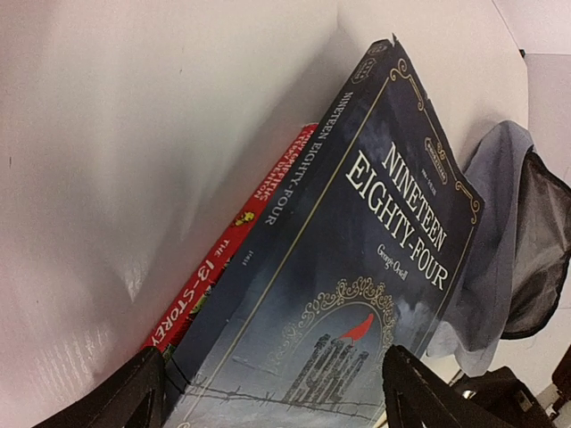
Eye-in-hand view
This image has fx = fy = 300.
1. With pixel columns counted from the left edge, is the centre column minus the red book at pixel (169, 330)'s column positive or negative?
positive
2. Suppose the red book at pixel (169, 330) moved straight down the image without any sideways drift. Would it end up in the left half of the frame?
yes
